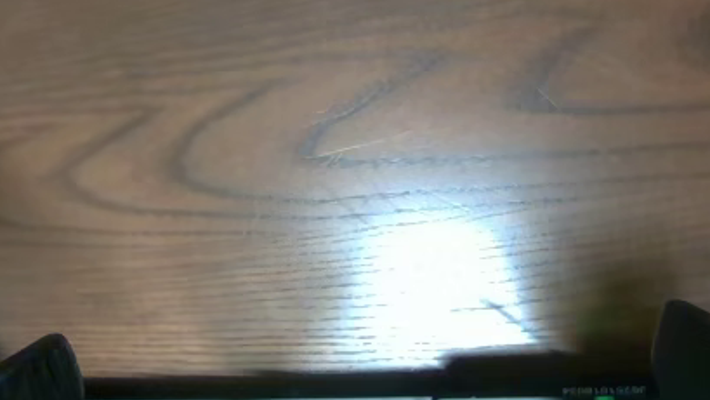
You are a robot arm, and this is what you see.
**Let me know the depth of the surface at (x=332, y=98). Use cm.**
around 34.8cm

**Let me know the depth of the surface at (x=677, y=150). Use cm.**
around 30.5cm

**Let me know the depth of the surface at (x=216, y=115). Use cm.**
around 37.2cm

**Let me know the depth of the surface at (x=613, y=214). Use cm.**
around 32.3cm

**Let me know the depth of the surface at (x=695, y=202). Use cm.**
around 31.0cm

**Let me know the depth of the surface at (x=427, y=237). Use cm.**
around 35.6cm

